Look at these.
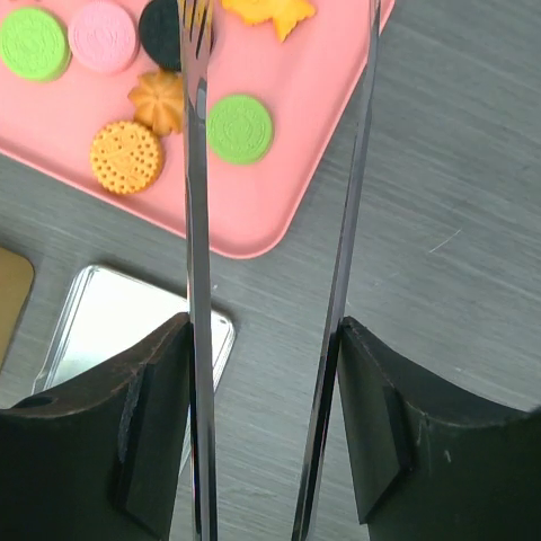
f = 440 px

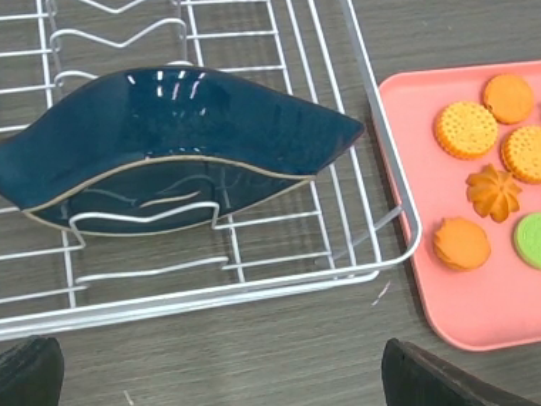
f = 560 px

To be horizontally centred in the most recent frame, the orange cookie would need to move left.
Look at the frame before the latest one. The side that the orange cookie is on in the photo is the left.
